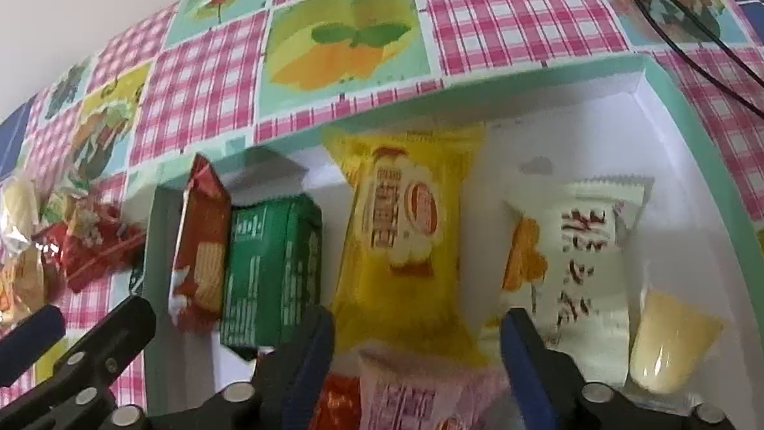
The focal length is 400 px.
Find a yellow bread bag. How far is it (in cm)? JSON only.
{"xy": [400, 258], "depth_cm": 13.5}
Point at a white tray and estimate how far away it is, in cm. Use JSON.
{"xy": [618, 116], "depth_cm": 19.5}
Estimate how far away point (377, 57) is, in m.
0.238
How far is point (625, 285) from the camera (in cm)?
14.5
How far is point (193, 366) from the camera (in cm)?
18.1
